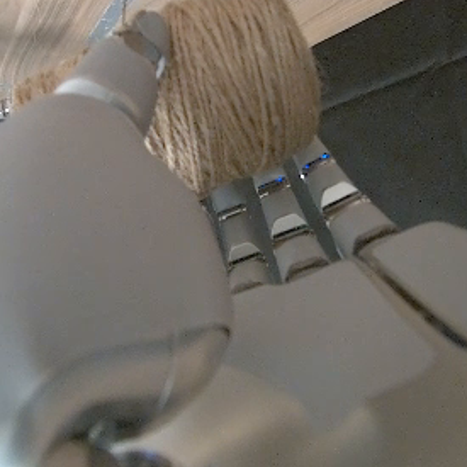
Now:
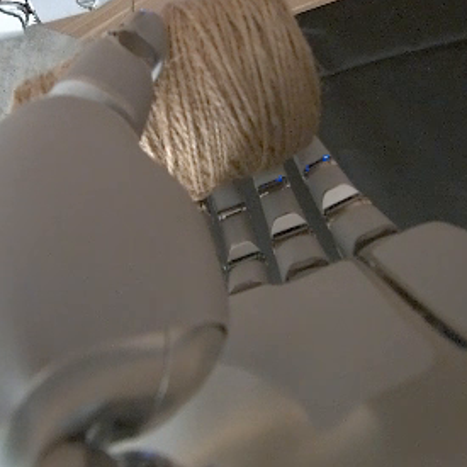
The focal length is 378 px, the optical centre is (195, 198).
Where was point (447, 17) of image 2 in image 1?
[389, 60]
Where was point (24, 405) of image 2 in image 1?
on the gripper
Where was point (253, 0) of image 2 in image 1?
moved
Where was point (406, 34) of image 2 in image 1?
[357, 79]
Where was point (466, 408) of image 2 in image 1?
on the gripper
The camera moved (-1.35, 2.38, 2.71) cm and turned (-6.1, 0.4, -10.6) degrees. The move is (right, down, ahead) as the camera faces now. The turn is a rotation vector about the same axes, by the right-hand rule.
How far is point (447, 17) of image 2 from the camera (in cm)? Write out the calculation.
In image 1: (389, 60)
Lens distortion: small, but non-square pixels can throw off triangulation
Depth by eye ≈ 37.6 cm
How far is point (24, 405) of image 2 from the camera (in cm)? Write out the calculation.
In image 1: it moves with the camera, so can't triangulate
Depth by eye ≈ 4.2 cm
